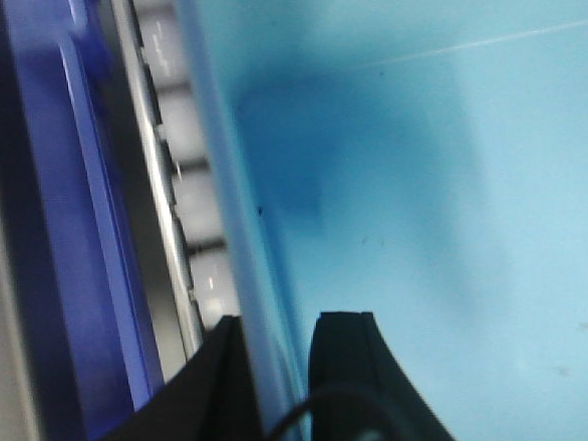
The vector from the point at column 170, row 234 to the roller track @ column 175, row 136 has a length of 4.5 cm.
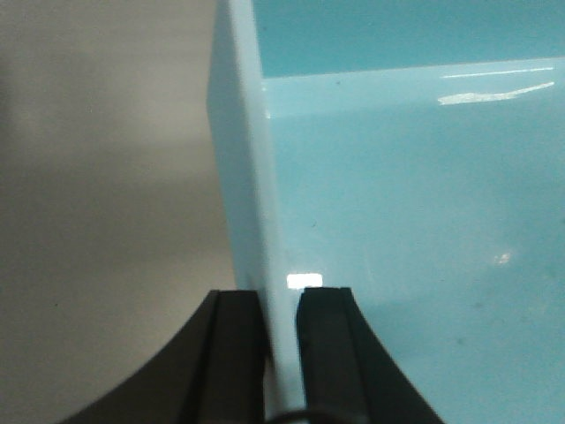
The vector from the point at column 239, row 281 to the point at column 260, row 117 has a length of 7.3 cm.
